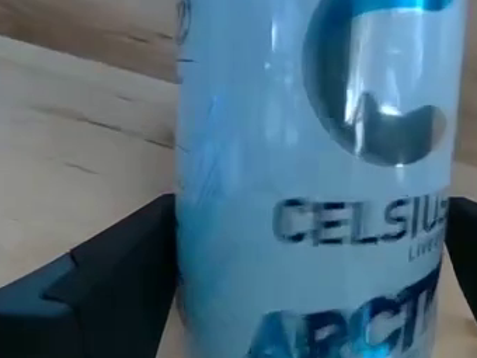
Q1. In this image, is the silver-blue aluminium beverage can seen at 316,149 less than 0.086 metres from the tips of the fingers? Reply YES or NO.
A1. YES

